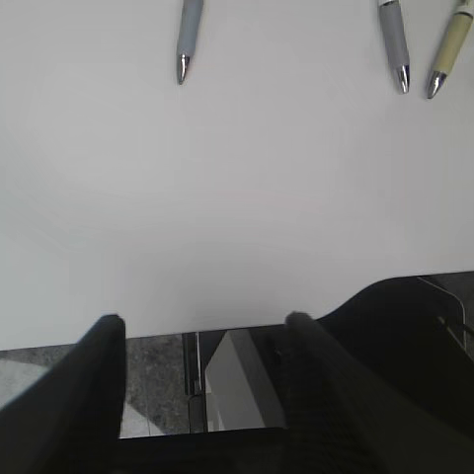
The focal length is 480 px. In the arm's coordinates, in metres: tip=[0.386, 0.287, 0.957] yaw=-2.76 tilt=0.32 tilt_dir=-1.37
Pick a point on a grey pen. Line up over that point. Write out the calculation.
Grey pen: pixel (183, 53)
Going straight down, the gripper lands at: (183, 252)
Error right in the picture ≈ -0.001 m
Error up in the picture ≈ 0.123 m
Picture right, in the arm's axes = (cos(yaw), sin(yaw)) = (cos(-2.76), sin(-2.76)) = (-0.928, -0.372)
Picture up, in the arm's axes = (-sin(yaw), cos(yaw)) = (0.372, -0.928)
Move = error right * picture right + error up * picture up = -0.001 * (-0.928, -0.372) + 0.123 * (0.372, -0.928) = (0.047, -0.114) m
Target = tip + move = (0.386, 0.287) + (0.047, -0.114) = (0.433, 0.173) m
Distance to move = sqrt(0.047^2 + (-0.114)^2) = 0.123 m
Already lined up (within 0.02 m)? 0.123 >= 0.02, so no
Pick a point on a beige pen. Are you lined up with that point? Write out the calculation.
Beige pen: pixel (462, 20)
Going straight down, the gripper lands at: (183, 252)
Error right in the picture ≈ 0.172 m
Error up in the picture ≈ 0.147 m
Picture right, in the arm's axes = (cos(yaw), sin(yaw)) = (cos(-2.76), sin(-2.76)) = (-0.928, -0.372)
Picture up, in the arm's axes = (-sin(yaw), cos(yaw)) = (0.372, -0.928)
Move = error right * picture right + error up * picture up = 0.172 * (-0.928, -0.372) + 0.147 * (0.372, -0.928) = (-0.105, -0.200) m
Target = tip + move = (0.386, 0.287) + (-0.105, -0.200) = (0.281, 0.087) m
Distance to move = sqrt((-0.105)^2 + (-0.200)^2) = 0.226 m
Lined up (within 0.02 m)? 0.226 >= 0.02, so no
